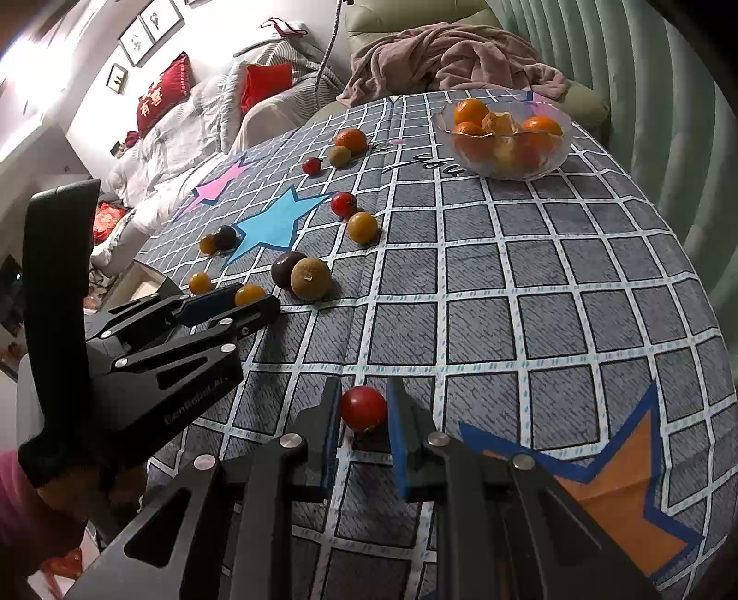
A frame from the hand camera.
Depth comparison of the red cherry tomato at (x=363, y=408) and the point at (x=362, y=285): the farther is the point at (x=362, y=285).
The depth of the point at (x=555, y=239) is 14.5 centimeters.
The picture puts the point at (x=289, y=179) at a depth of 32.6 centimeters.
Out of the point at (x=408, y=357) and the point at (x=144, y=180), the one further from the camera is the point at (x=144, y=180).
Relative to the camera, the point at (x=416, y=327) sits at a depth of 14.5 centimeters.
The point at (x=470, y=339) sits 13.1 centimeters from the camera.
